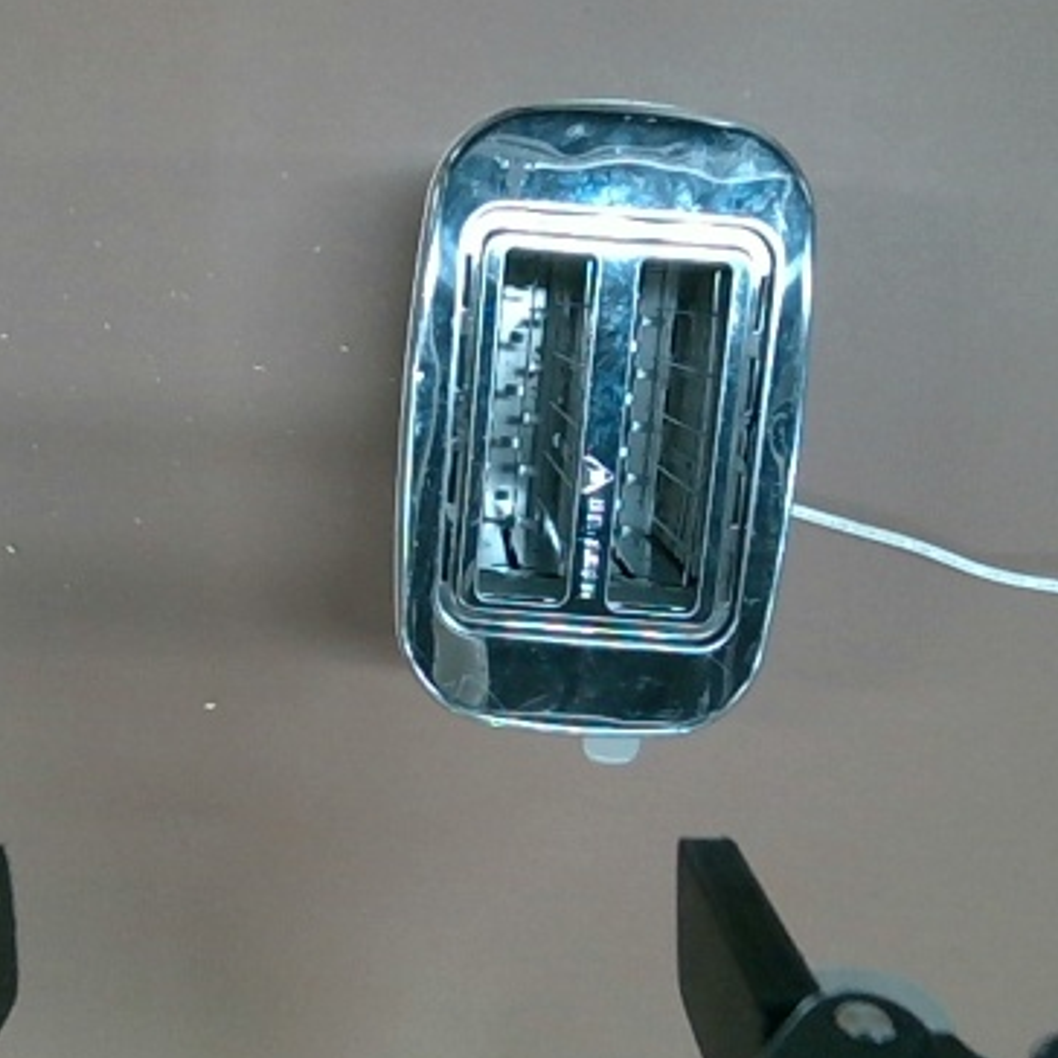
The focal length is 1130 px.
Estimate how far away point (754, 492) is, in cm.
44.0
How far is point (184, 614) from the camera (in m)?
0.641
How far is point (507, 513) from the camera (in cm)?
52.5
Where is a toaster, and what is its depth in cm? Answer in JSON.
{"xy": [611, 463], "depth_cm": 43.5}
